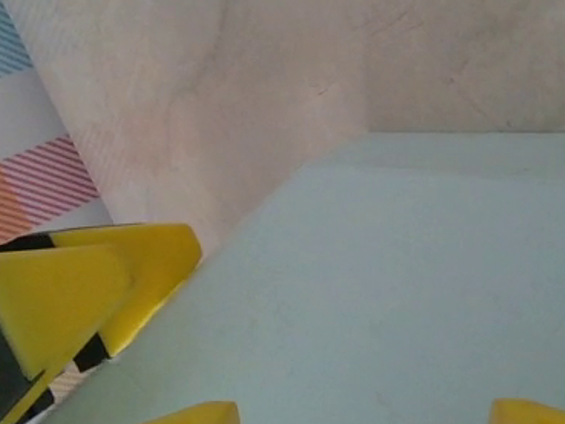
What is the Euclidean distance between the spot at pixel 506,54 and the spot at pixel 303,394 in inches? Round it.

Approx. 5 inches.

What is the Euclidean distance between the spot at pixel 115,208 and the spot at pixel 58,23 in inches? Round it.

Approx. 9 inches.

What is the Euclidean distance between the spot at pixel 319,345 and the spot at pixel 63,16 in inches? Round it.

Approx. 19 inches.

Which lies at a shorter distance from the camera: the spot at pixel 506,54 or the spot at pixel 319,345?

The spot at pixel 319,345.

Depth of the spot at pixel 63,16 from the viewer in inches? Round it.

Approx. 21 inches.

Please report the distance between the lens and the spot at pixel 241,394. Measure in inches. Round it.

Approx. 6 inches.

